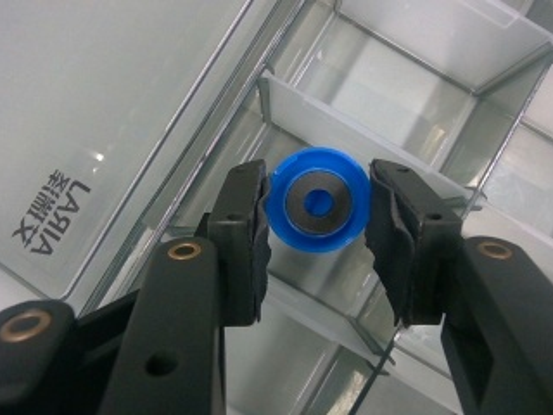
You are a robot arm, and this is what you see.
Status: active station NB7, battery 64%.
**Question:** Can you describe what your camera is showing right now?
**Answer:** A black two-finger gripper holds a round blue object with a dark ring in its middle above a clear plastic container split into compartments.

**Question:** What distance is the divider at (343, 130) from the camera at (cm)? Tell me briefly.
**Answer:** I'd say 9.6 centimetres.

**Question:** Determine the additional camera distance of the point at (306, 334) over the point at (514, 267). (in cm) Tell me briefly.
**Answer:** 6.7 centimetres, approximately.

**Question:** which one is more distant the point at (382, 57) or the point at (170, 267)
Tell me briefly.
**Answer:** Looks like the point at (382, 57).

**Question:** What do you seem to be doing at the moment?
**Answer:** I seem to be picking up a round blue object from a compartmented clear container or placing it into one.

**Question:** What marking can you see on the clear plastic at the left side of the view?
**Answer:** There is dark printed lettering that looks like "LARIA" next to some characters, appearing rotated.

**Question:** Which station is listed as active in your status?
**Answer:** Station NB7

